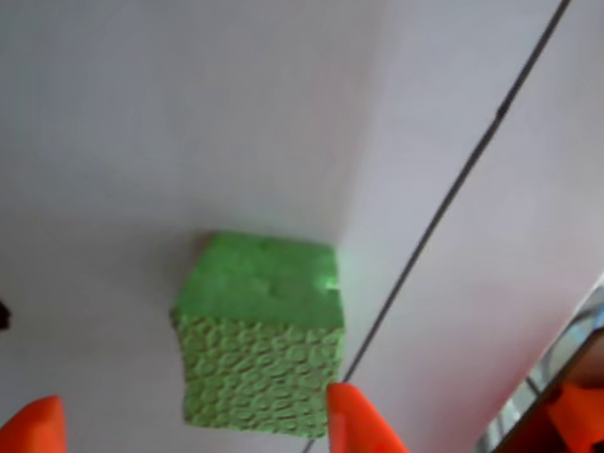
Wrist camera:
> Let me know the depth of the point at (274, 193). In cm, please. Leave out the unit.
10.1
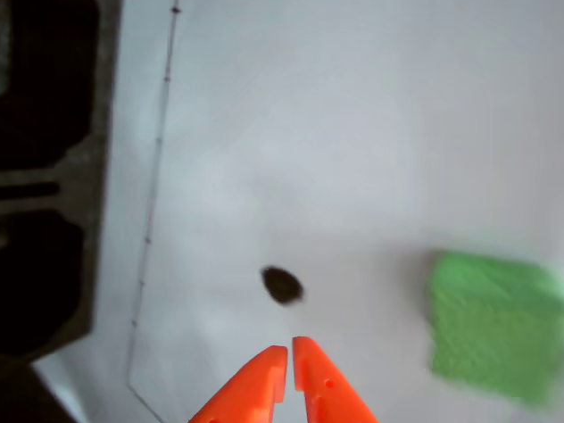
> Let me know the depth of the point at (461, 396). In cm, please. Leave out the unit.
13.2
